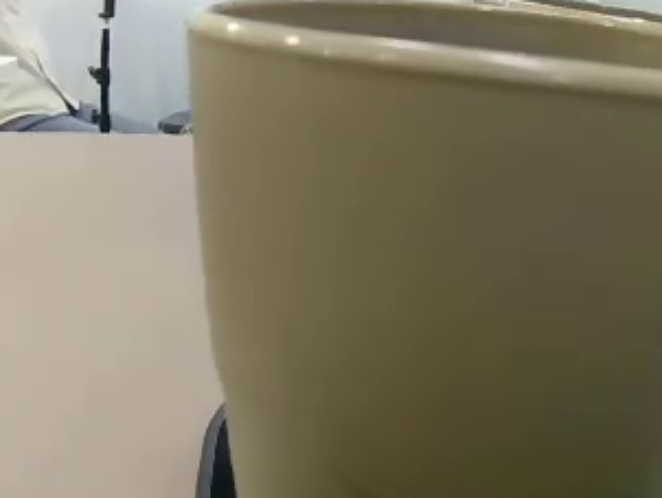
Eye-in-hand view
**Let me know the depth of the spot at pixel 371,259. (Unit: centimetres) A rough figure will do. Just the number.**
7

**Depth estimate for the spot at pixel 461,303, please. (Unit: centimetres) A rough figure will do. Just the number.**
7

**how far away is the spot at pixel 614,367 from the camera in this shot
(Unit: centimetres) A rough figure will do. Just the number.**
7

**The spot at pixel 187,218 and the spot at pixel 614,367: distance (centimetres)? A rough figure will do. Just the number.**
46

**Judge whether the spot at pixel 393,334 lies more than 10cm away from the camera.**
Nope

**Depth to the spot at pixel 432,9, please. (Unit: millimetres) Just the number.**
104

